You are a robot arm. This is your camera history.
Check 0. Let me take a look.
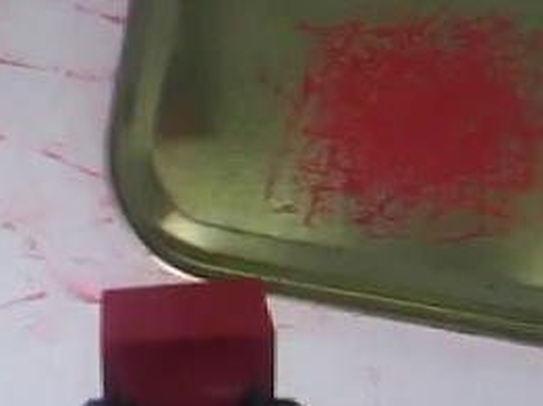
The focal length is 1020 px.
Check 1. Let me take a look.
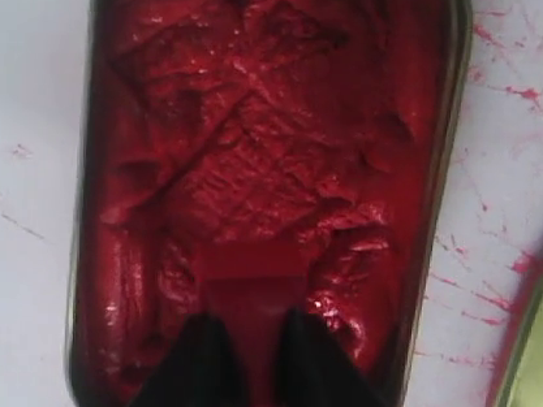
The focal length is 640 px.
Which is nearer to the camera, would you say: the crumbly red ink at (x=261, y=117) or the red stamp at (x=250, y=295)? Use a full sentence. Of the crumbly red ink at (x=261, y=117) and the red stamp at (x=250, y=295), the camera is closer to the red stamp.
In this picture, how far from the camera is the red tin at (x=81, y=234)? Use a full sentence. Relative to the camera, the red tin at (x=81, y=234) sits at a depth of 16 cm.
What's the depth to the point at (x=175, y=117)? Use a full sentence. The point at (x=175, y=117) lies at roughly 15 cm from the camera.
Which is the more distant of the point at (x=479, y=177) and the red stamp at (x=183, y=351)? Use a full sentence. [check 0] Of the point at (x=479, y=177) and the red stamp at (x=183, y=351), the camera is farther from the point at (x=479, y=177).
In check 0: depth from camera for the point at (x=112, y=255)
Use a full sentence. The z-distance from the camera to the point at (x=112, y=255) is 22 cm.
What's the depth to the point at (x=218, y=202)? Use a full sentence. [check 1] The point at (x=218, y=202) is at a depth of 16 cm.
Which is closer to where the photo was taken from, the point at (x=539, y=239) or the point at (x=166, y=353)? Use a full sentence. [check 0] Between the point at (x=539, y=239) and the point at (x=166, y=353), the lens is nearest to the point at (x=166, y=353).
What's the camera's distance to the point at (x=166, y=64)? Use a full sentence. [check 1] Measured from the camera, the point at (x=166, y=64) is 15 cm away.
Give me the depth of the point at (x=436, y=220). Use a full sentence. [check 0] From the lens, the point at (x=436, y=220) is about 23 cm away.
